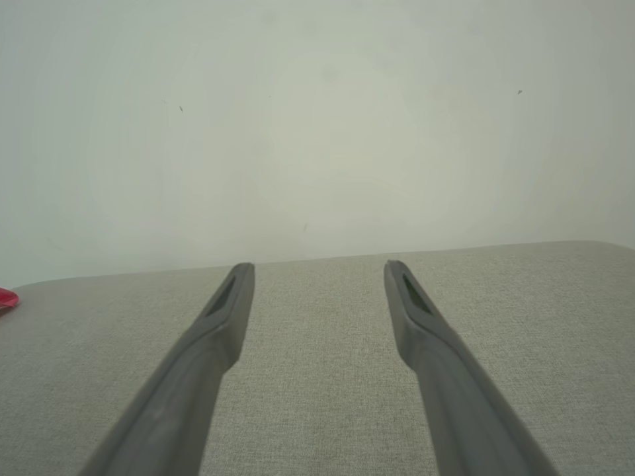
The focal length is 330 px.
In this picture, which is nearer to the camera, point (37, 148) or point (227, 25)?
point (227, 25)

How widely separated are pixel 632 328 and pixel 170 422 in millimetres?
375

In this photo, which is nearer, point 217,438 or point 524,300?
point 217,438

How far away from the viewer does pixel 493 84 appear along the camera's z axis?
20.79 inches

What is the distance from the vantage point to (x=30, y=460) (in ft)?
0.767

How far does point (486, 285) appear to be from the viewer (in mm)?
356

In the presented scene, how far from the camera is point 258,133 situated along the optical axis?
61.1 centimetres

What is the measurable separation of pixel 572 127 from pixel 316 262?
1.597 ft

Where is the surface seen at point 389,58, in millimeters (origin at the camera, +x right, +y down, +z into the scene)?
(119, -292, 540)

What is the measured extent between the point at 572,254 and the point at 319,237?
0.420m

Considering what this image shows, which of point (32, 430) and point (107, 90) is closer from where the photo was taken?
point (32, 430)

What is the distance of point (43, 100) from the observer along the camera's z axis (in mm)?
650

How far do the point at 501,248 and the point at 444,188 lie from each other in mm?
176

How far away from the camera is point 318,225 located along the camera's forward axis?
2.141 feet

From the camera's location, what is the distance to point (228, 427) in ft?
0.772

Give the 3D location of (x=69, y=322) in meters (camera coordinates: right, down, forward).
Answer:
(-0.319, 0.108, 0.413)

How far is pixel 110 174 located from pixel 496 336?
2.429 ft

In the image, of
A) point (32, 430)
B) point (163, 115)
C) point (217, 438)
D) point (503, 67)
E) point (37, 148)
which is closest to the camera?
point (217, 438)

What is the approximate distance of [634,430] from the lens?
0.183 meters

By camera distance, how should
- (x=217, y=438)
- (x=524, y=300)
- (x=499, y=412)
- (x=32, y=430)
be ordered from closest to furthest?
(x=499, y=412)
(x=217, y=438)
(x=32, y=430)
(x=524, y=300)

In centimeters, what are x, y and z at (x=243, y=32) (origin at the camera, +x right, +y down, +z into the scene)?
(-12.2, -33.9, 55.9)

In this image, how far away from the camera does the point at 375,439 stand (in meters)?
0.210

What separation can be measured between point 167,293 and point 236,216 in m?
0.256
